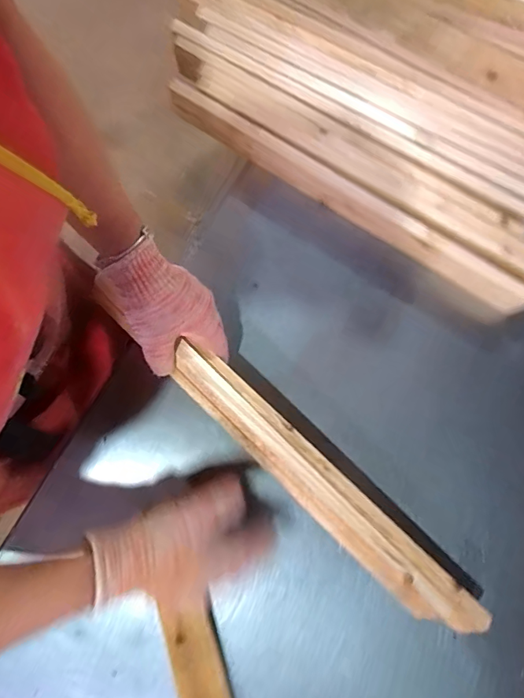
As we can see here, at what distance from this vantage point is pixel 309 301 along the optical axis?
55.9 centimetres

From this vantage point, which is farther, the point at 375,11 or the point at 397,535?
the point at 375,11

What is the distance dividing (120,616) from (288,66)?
69.8 cm

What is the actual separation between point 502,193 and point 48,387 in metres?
0.630

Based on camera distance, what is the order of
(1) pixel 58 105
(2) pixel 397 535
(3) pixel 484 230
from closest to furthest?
(1) pixel 58 105
(2) pixel 397 535
(3) pixel 484 230

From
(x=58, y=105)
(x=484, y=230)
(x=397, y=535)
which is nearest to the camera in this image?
(x=58, y=105)

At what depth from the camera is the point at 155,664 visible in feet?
1.618

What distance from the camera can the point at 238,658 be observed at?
494mm

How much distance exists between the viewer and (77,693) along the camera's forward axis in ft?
1.596

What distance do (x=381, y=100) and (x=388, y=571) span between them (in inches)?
21.75

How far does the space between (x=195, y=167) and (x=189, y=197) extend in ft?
0.306

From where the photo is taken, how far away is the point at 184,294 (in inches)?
16.90

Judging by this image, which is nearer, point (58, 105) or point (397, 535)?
point (58, 105)

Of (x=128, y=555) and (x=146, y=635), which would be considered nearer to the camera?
(x=128, y=555)

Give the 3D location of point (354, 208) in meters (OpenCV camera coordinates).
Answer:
(0.114, -0.174, 0.546)

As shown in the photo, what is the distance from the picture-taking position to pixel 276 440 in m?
0.458

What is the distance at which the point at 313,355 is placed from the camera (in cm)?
55.2

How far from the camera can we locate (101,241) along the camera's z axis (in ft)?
1.370

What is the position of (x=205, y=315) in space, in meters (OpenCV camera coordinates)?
(-0.057, -0.034, 0.446)

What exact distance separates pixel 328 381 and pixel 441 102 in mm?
380

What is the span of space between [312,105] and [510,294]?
13.28 inches

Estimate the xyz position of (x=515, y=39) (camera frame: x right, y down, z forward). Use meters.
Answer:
(0.325, -0.398, 0.566)

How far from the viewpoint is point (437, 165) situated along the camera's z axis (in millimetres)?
544
